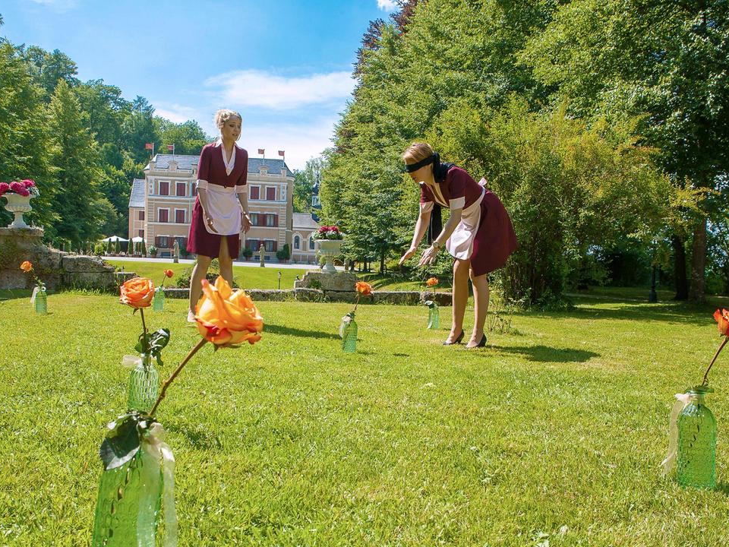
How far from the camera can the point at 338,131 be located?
35.6 meters

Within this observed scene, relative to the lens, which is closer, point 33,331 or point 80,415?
point 80,415

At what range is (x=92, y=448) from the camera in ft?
7.35

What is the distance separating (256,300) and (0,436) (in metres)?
8.81

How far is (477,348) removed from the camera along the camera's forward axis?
18.0 ft

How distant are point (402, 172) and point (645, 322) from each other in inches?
420

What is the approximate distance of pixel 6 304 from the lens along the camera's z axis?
720 cm

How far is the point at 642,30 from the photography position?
1457 centimetres

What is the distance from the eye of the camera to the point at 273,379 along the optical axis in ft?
12.0

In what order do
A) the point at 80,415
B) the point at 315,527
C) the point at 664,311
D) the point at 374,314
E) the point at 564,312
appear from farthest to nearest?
the point at 664,311 → the point at 564,312 → the point at 374,314 → the point at 80,415 → the point at 315,527

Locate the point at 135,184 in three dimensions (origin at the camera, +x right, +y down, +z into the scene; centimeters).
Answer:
(-2679, -1044, 6156)

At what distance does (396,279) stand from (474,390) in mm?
20716

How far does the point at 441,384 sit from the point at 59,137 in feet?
116

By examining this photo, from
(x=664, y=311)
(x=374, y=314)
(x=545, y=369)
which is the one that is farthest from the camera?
(x=664, y=311)

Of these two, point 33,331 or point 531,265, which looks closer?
point 33,331

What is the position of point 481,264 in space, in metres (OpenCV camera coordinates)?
(1.22, -0.10, 5.57)

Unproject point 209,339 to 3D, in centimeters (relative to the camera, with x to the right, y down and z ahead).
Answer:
(-34, 15, 118)

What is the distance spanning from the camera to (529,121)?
462 inches

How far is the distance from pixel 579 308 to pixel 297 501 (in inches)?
458

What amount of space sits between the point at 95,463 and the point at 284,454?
762 mm

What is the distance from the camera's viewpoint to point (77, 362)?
12.3ft

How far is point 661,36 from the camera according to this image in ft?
45.8

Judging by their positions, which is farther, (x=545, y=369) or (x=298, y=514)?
(x=545, y=369)
